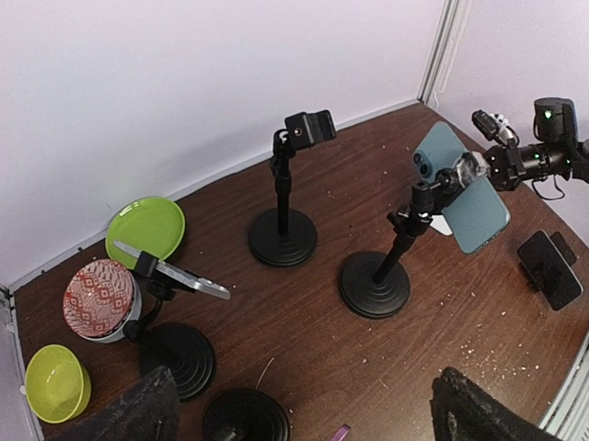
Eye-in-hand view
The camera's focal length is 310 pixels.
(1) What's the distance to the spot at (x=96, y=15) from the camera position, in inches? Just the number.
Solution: 10.7
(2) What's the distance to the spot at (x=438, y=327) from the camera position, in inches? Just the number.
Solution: 16.9
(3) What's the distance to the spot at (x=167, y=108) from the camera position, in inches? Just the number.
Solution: 17.5
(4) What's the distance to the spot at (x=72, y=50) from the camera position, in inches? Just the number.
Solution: 11.2
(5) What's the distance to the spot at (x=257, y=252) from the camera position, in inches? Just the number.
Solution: 18.7
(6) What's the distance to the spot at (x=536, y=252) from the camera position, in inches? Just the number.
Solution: 17.9
